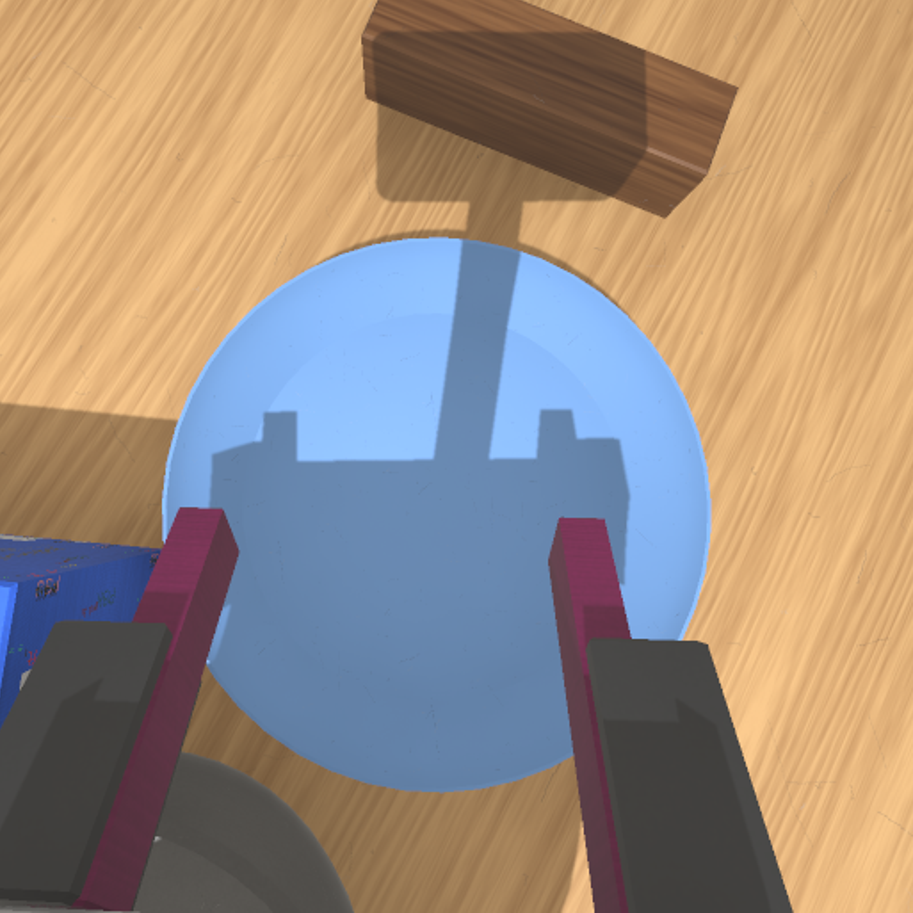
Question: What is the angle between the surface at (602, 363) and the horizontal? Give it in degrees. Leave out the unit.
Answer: 45

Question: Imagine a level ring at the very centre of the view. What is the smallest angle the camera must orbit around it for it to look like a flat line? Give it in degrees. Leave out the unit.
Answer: 83

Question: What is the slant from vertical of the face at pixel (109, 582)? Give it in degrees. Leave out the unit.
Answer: 0

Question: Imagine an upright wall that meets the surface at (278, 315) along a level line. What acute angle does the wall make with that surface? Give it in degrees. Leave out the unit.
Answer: 38

